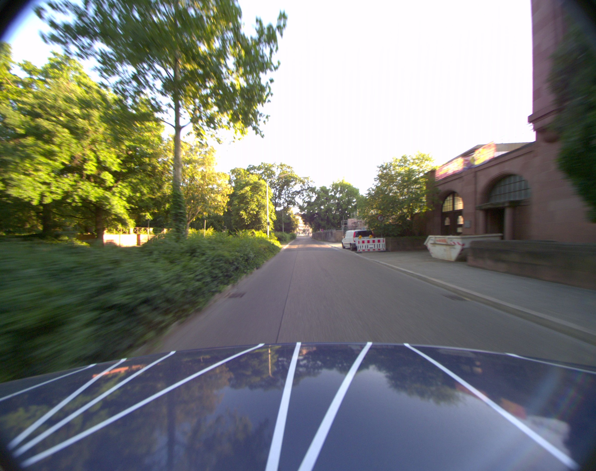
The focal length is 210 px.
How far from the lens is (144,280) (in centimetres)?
403

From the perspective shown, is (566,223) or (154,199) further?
(154,199)

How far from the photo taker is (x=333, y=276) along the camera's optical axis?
844 cm

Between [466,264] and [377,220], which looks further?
[377,220]

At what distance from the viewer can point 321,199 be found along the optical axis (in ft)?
211

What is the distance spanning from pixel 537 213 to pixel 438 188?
698 centimetres

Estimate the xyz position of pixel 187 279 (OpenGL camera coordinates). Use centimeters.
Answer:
(-275, -101, -512)

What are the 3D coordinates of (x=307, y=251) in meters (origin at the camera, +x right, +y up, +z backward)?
(0.82, -1.33, -19.97)

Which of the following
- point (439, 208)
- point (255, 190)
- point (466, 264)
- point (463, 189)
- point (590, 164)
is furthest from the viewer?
point (255, 190)

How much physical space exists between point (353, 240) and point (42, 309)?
1755 centimetres

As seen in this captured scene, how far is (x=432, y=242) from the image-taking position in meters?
11.7

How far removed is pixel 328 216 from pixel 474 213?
52.1m

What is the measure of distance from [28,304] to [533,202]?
1494cm

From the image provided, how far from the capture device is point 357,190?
58768 mm

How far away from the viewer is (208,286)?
5.30 m

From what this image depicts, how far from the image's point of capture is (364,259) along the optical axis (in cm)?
1399

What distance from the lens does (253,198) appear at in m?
33.6

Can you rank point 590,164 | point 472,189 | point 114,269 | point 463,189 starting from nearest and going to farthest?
point 114,269, point 590,164, point 472,189, point 463,189

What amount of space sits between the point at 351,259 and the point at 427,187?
8.92 metres

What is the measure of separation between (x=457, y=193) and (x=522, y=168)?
414cm

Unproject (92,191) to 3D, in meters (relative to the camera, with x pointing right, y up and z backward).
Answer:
(-14.11, 3.14, -14.31)

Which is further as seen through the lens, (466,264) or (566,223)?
(466,264)

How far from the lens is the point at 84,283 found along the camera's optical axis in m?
3.22
